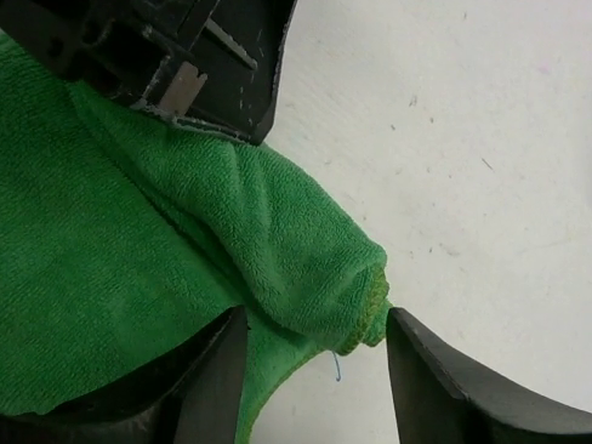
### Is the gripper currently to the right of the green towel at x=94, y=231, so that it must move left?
Yes.

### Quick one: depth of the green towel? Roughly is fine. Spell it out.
Six inches.

